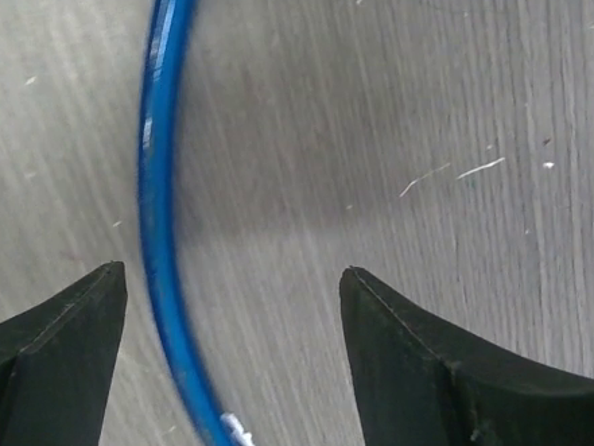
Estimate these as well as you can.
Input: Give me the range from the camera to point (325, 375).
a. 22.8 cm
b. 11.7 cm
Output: a. 22.8 cm
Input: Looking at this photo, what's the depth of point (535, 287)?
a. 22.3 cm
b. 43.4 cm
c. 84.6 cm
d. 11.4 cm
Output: a. 22.3 cm
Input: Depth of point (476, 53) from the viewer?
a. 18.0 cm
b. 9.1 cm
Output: a. 18.0 cm
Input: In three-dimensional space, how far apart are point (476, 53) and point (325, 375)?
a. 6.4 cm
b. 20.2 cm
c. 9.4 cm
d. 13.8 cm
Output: d. 13.8 cm
